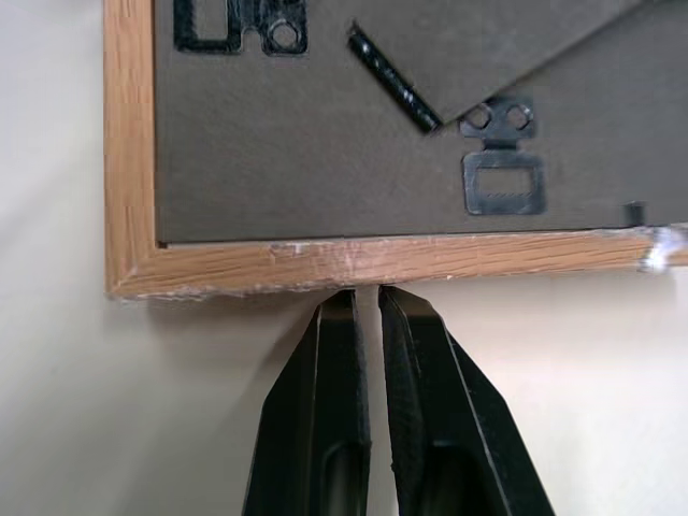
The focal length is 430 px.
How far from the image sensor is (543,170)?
0.10 m

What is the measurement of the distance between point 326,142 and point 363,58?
0.02 meters

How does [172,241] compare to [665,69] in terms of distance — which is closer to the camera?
[172,241]

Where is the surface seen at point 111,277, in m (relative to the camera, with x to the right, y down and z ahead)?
(-0.043, 0.004, 0.081)

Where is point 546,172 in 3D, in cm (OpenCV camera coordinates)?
(5.1, -2.1, 10.3)

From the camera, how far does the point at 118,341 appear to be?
0.324 ft

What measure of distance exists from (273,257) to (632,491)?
0.11 m

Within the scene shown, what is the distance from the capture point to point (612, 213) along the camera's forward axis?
10.6 cm

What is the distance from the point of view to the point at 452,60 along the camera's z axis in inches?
3.92

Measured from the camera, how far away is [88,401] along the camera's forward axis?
94 millimetres

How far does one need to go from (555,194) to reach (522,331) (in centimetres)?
3.8

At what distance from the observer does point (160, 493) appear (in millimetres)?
89

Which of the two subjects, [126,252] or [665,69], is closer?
[126,252]

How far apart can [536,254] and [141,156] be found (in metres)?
0.08

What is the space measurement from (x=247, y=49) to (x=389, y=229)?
4.9 centimetres

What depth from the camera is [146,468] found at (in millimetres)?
91

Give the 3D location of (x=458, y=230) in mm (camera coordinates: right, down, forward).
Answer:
(28, -6, 97)

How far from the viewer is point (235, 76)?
0.293 feet

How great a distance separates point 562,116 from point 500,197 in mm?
28

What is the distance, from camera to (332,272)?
0.08m
